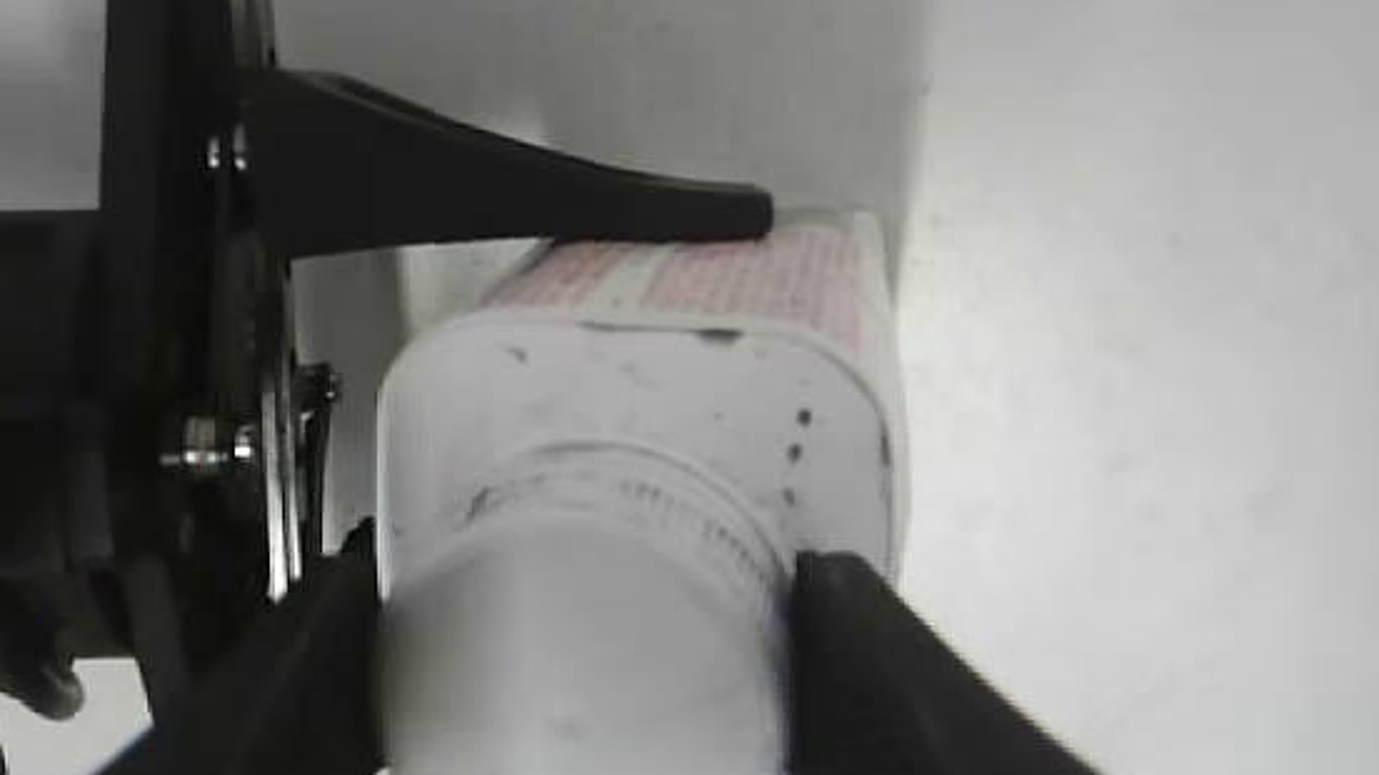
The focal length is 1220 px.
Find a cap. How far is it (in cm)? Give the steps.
Location: (580, 681)
Endpoints: (380, 703), (783, 703)
Apparent size = 783 − 380 = 403 px
Real size ≈ 3.5 cm
Depth = focal length × real size / apparent size = 1220 × 3.5 / 403 = 10.6 cm
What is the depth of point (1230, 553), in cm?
21.3
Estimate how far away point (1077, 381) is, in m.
0.207
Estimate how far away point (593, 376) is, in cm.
12.1
